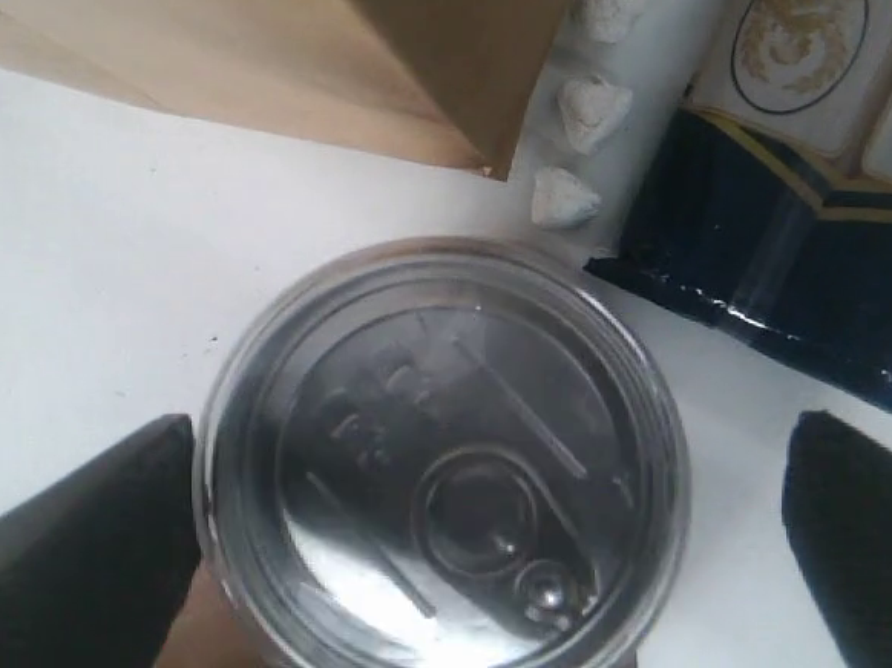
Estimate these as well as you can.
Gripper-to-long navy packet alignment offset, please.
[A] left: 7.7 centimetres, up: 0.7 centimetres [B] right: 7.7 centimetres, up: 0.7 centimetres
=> [B]
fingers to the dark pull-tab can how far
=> 0.9 centimetres.
